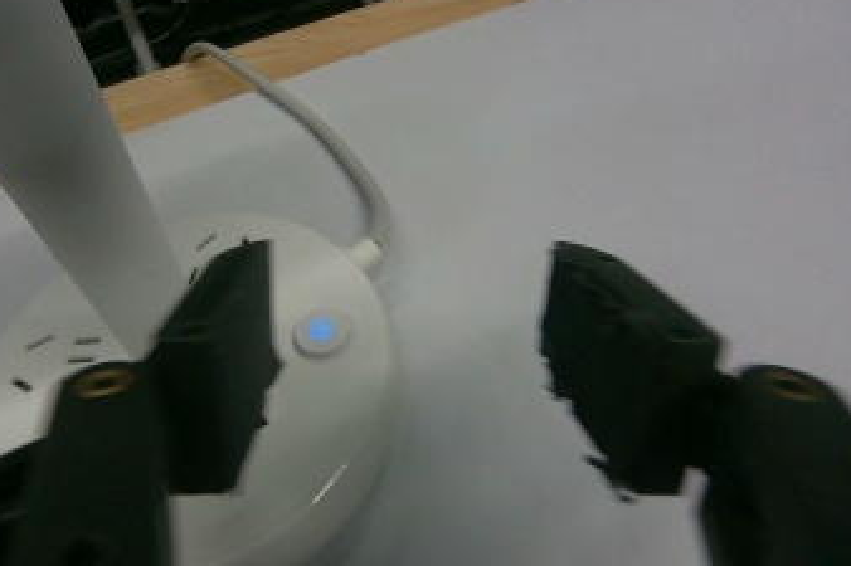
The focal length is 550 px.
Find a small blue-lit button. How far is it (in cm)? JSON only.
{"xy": [321, 330], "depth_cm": 15.0}
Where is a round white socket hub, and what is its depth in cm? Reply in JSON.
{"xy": [318, 456], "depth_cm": 12.8}
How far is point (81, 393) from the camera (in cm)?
6.7
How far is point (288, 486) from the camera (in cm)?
12.4
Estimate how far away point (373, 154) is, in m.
0.250
